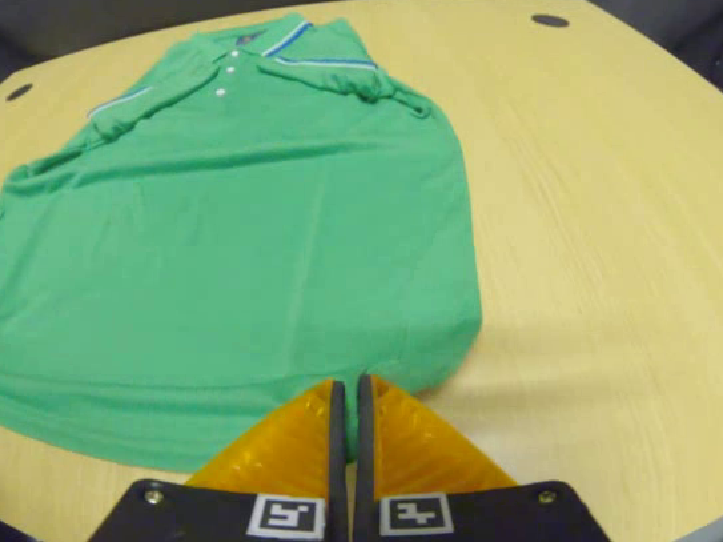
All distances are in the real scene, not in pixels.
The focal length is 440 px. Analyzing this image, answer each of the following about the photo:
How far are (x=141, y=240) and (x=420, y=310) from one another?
7.58 inches

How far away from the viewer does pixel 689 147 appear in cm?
28.5

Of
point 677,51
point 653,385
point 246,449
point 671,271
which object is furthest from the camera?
point 677,51

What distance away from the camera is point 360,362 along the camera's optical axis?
0.21m

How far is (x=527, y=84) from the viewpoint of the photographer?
0.35 metres

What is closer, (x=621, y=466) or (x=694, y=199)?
(x=621, y=466)

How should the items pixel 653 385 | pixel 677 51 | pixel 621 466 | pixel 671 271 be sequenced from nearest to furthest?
pixel 621 466, pixel 653 385, pixel 671 271, pixel 677 51

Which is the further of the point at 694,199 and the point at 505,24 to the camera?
the point at 505,24

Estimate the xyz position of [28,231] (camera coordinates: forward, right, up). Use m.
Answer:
(0.277, -0.277, 0.024)

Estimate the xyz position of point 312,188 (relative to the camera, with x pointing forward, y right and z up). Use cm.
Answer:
(28.7, -3.4, 6.4)

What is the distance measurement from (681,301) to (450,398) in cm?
15.9

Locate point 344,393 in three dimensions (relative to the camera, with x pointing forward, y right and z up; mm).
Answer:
(140, -6, -48)

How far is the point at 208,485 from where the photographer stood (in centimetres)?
8.7

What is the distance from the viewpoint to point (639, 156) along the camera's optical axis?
0.28 m

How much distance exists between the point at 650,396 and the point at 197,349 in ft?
0.81

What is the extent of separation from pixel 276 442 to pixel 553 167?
0.28m

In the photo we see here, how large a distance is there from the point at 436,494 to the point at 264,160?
0.29 m

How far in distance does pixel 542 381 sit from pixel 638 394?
0.06 metres

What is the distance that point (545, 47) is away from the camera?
1.325 feet

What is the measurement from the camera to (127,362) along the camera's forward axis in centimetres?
21.4

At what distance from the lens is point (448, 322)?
22.2cm

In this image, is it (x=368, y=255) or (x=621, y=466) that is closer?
(x=621, y=466)

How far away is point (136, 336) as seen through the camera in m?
0.22
